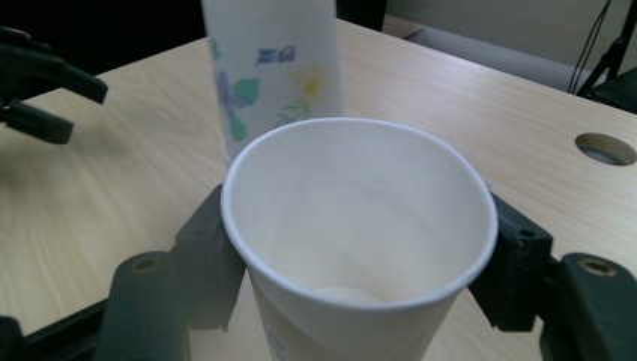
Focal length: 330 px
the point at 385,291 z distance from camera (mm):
119
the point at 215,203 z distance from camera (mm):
82
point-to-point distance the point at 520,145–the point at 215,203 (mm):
333
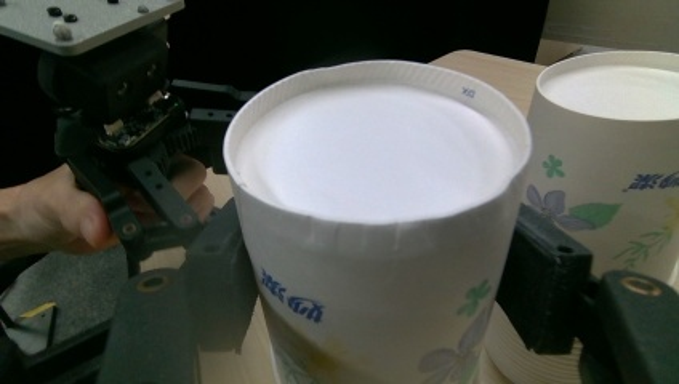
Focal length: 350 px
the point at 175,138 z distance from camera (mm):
188
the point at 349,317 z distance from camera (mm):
61
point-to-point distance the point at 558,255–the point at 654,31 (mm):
1768
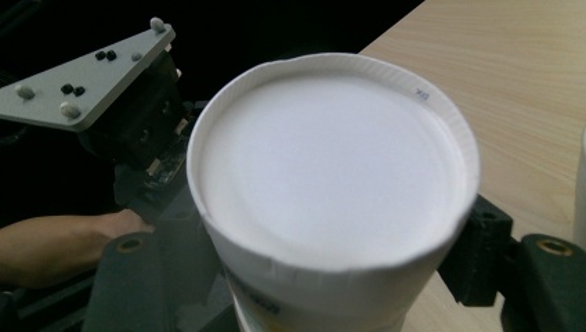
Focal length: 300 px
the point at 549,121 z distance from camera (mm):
242
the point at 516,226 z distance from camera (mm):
204
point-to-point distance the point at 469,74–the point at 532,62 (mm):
55
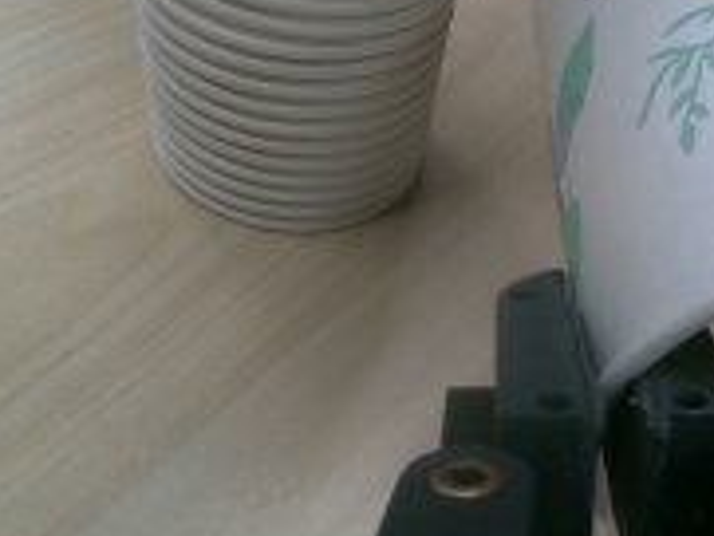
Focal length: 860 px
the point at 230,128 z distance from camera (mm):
203
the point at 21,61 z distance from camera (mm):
255
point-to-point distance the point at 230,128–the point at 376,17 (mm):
44
